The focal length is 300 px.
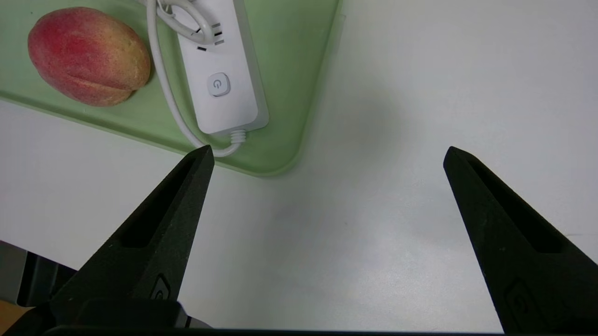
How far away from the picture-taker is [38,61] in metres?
0.205

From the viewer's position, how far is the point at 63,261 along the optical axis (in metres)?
0.295

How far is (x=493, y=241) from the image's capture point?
85 mm

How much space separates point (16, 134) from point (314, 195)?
0.303 metres

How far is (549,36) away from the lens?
0.693ft

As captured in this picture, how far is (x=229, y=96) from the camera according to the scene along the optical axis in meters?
0.221

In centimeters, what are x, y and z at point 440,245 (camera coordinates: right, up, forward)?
(10.6, -5.7, 23.0)

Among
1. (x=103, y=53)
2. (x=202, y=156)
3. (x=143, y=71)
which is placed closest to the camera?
(x=202, y=156)

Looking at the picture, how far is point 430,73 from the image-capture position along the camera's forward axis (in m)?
0.226

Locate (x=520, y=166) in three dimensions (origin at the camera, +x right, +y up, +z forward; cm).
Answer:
(15.9, 0.2, 21.8)

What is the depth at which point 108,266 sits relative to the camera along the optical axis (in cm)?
6.6

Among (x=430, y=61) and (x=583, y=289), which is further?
(x=430, y=61)

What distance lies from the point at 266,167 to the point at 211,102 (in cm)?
6.6

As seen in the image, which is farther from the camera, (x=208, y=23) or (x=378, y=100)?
(x=378, y=100)

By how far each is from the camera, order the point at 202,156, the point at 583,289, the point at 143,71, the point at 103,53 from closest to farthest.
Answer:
1. the point at 583,289
2. the point at 202,156
3. the point at 103,53
4. the point at 143,71

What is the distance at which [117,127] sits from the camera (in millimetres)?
274

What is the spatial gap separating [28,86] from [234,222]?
24.4 centimetres

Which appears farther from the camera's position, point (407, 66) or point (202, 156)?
point (407, 66)

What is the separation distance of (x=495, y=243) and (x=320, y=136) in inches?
6.72

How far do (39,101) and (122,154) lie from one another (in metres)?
0.102

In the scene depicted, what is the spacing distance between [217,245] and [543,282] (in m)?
0.238

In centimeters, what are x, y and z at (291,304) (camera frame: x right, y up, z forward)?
(-0.8, -11.3, 25.3)

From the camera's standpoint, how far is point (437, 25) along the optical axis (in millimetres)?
224
